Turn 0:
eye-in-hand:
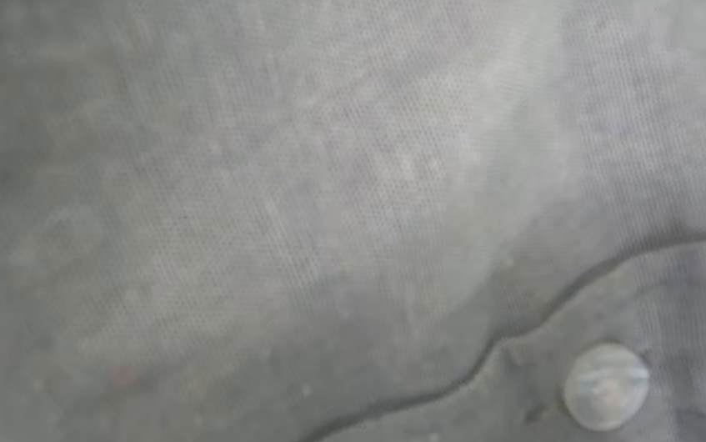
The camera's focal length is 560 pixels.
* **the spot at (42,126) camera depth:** 0.062 metres
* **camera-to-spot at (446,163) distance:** 0.072 metres
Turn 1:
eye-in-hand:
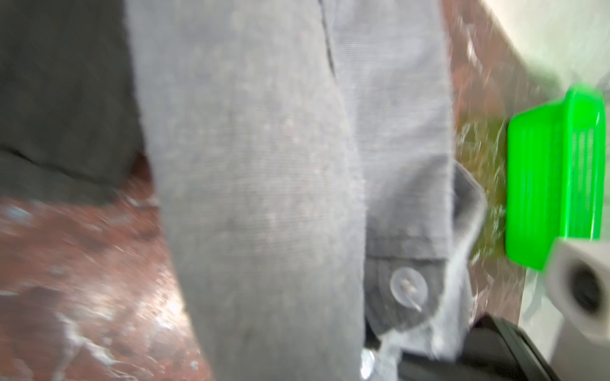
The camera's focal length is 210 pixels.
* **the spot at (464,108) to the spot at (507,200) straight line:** 0.248 metres
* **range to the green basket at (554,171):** 0.398 metres
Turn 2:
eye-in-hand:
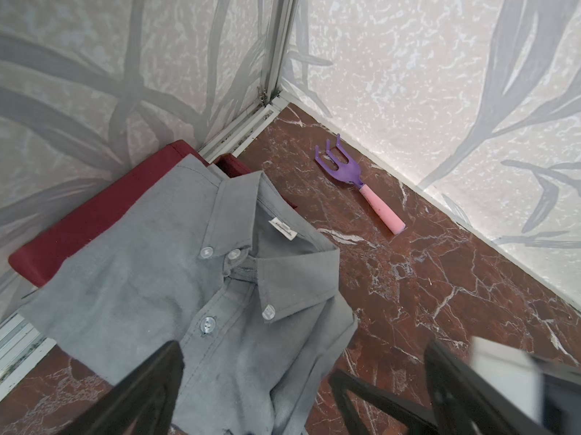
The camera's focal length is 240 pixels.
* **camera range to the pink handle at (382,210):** 0.433 metres
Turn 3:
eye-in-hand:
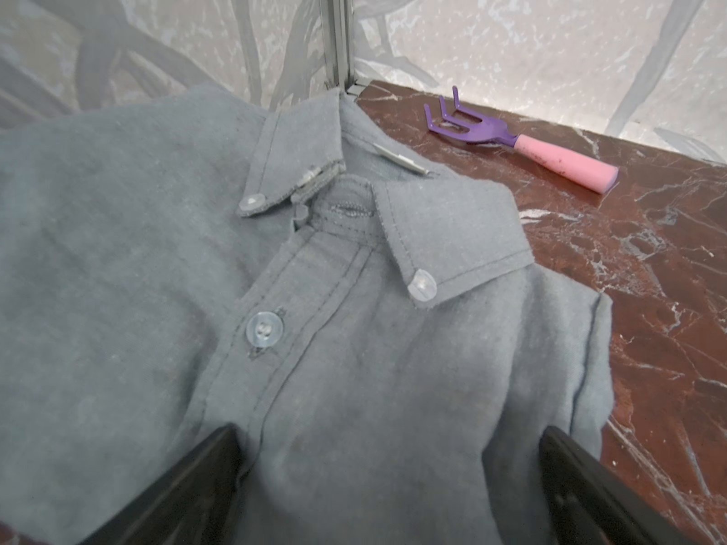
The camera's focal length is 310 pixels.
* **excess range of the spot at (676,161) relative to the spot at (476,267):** 0.206 metres
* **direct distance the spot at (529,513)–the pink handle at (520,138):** 0.336 metres
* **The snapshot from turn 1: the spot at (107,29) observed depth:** 0.114 metres
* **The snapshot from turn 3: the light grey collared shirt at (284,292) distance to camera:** 0.120 metres
